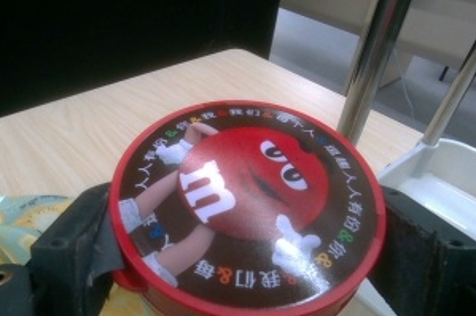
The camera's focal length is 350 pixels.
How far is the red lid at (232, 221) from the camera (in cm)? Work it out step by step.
Actual size ≈ 6.0 cm
Edges: (113, 221), (384, 221)
Apparent size = 384 - 113 = 271 px
Distance = focal length * actual size / apparent size = 350 * 6.0 / 271 = 7.7 cm
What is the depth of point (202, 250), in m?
0.071
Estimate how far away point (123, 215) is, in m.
0.077
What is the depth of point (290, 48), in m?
2.180
